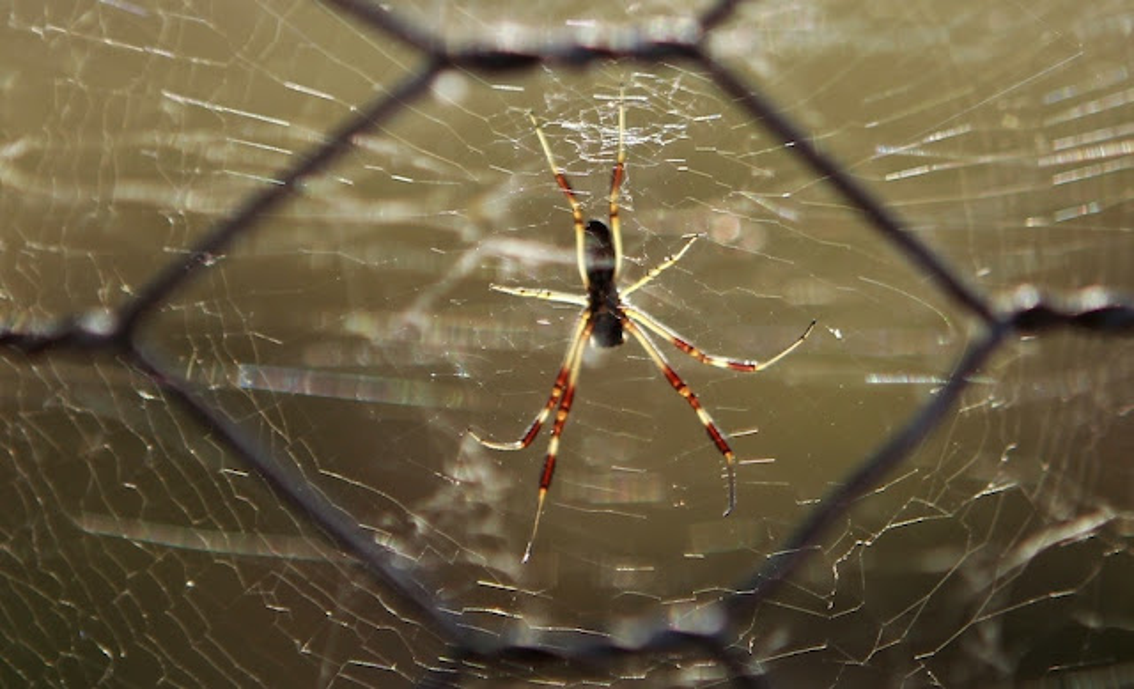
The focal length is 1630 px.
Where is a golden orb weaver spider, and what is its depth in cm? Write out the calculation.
Position in the image: (612, 326)
Opposite edges: (619, 100), (725, 514)
Size in pixels = sqrt((725 - 619)^2 + (514 - 100)^2) = 427 px
True size ≈ 3.4 cm
Distance from the camera = focal length * true size / size in pixels = 1630 * 3.4 / 427 = 13.0 cm
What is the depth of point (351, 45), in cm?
10.3
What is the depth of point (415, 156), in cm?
11.0
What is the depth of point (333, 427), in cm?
12.3
